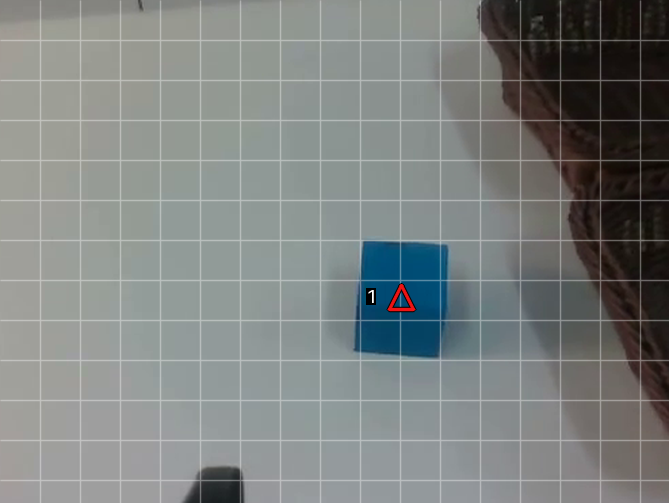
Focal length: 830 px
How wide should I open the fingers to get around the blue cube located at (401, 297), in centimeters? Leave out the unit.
4.8
